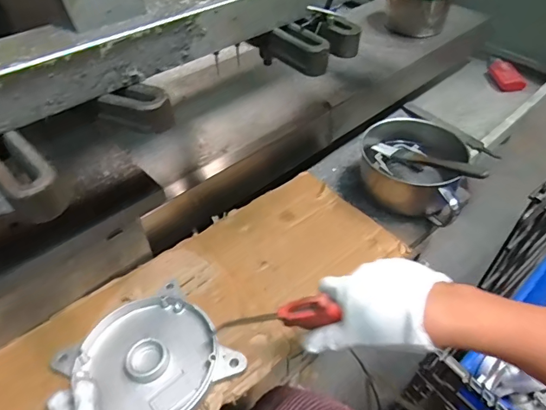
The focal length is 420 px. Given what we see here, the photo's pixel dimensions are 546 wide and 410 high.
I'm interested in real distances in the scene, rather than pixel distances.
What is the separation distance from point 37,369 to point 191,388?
0.165 m

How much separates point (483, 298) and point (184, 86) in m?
0.586

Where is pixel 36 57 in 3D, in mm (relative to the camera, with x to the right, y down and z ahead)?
(-156, -98, 279)

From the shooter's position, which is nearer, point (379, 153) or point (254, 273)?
point (254, 273)

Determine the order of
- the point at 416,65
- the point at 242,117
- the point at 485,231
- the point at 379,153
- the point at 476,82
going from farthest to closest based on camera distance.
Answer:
the point at 485,231 > the point at 476,82 > the point at 416,65 > the point at 242,117 > the point at 379,153

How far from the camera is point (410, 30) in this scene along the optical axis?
849 mm

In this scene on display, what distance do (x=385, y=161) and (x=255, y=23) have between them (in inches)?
12.66

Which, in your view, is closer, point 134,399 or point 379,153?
point 134,399

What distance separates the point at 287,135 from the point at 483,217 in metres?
1.341

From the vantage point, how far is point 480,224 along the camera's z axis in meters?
1.756

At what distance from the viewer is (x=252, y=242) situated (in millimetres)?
554

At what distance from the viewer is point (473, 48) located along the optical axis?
3.132 ft

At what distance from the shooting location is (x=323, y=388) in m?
1.080

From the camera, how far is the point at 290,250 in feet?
1.808

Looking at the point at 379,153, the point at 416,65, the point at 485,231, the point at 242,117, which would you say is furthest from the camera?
the point at 485,231

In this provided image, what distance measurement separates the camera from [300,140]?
0.731m

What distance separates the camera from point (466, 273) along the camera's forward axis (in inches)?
56.04

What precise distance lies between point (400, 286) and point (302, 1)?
0.946ft

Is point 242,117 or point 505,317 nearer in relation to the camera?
point 505,317

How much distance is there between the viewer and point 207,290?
508 millimetres

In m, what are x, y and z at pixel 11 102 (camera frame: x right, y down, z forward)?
(-0.171, -0.067, 0.279)

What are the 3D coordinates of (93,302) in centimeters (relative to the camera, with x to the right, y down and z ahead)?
(-20.6, 11.1, 49.9)

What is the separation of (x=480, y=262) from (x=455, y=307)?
1.188 meters
